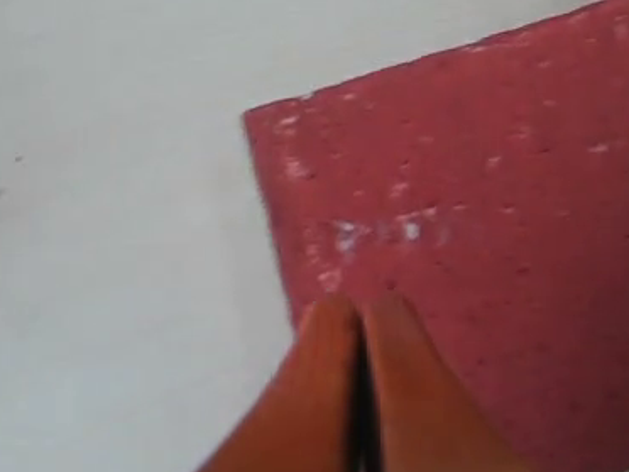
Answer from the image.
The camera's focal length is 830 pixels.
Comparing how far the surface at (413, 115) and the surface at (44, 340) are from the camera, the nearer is the surface at (413, 115).
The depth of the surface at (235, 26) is 12 inches.
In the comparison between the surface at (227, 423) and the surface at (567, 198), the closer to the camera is the surface at (567, 198).
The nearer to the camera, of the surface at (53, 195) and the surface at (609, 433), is the surface at (609, 433).
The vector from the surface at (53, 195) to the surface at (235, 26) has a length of 3 inches.
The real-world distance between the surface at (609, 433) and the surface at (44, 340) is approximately 7 inches.
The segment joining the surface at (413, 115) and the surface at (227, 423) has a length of 4 inches.
